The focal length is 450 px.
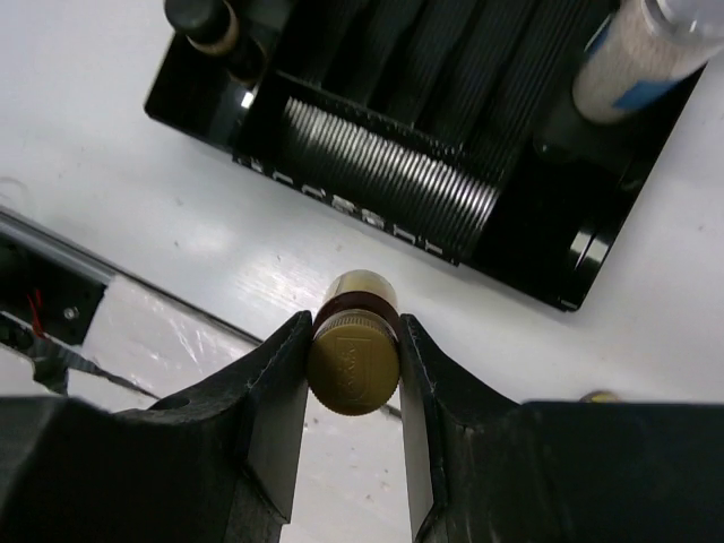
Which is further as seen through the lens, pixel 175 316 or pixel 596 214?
pixel 175 316

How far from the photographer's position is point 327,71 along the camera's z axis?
376 mm

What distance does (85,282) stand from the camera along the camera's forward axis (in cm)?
43.6

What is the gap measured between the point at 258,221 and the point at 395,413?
0.710 ft

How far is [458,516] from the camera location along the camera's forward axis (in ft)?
0.204

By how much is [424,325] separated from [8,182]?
1.475 ft

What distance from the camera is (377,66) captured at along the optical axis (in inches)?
14.98

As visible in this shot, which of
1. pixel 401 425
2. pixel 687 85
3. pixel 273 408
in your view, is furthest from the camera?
pixel 401 425

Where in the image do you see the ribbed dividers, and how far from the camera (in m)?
(385, 158), 0.387 m

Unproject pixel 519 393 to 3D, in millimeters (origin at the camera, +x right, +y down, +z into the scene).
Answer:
(129, 108, 384)

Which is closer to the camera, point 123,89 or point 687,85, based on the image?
point 687,85

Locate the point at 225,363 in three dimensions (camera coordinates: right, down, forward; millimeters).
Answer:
(-139, 90, 423)

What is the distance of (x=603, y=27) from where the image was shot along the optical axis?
1.111 feet

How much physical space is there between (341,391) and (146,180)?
0.382 meters

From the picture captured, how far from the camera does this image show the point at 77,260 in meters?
0.443

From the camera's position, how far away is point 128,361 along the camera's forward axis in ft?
1.441

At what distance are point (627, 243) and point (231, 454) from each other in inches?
14.98

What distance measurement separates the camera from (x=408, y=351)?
0.364ft
